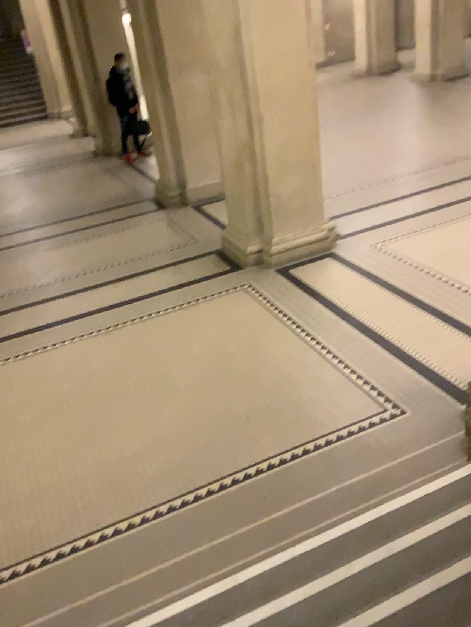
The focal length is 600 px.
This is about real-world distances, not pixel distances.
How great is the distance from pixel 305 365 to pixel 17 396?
7.28 feet

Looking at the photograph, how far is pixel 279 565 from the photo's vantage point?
2793 mm

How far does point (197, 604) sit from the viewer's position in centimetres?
268

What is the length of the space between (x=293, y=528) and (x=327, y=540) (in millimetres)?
339

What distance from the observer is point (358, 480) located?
343cm

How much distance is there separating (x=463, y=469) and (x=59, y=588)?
2.19 metres

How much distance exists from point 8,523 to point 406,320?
10.5 feet

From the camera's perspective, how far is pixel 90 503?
3511 millimetres

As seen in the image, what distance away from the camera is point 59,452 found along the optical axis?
3943 mm

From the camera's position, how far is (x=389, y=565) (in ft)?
8.25

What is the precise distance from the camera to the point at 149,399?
4.39 metres

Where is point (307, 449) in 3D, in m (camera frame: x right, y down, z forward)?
(0.45, 0.84, 3.71)

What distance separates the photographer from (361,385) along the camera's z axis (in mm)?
4192

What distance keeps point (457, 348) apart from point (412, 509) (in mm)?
1821

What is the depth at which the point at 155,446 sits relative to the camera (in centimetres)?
390

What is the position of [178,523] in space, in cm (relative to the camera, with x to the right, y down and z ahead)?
(-32, 116, 332)

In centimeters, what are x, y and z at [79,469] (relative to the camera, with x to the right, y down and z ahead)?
(-98, 98, 378)

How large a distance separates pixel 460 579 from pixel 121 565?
169 centimetres
